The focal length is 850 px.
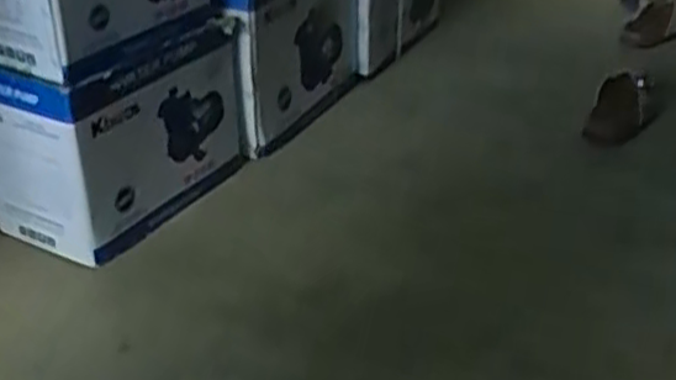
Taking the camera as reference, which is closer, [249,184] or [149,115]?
[149,115]

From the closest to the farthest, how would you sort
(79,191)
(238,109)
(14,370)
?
(14,370), (79,191), (238,109)

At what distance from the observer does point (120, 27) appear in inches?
43.25

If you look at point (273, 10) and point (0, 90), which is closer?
point (0, 90)

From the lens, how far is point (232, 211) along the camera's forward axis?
4.588 ft

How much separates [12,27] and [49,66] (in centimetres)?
7.0

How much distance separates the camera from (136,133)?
1158 mm

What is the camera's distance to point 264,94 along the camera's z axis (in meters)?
1.400

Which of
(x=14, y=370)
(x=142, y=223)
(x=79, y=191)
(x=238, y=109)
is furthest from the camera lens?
(x=238, y=109)

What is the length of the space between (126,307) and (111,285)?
0.178 feet

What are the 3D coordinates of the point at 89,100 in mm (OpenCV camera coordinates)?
(-313, -113, 1059)

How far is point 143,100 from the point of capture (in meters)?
1.161

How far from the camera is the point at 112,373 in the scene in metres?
0.967

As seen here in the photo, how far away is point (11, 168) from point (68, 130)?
0.458 feet

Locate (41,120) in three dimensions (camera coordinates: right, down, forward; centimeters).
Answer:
(-37.7, -8.9, 106.4)

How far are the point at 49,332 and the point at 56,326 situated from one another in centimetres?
1.1

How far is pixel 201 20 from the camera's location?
125.2 centimetres

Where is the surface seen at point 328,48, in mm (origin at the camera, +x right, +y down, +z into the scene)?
(-18, -271, 1626)

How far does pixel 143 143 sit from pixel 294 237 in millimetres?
301

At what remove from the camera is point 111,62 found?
1109mm

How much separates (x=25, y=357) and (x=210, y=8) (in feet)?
1.882

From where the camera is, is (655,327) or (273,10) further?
(273,10)

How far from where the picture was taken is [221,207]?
1.402 metres
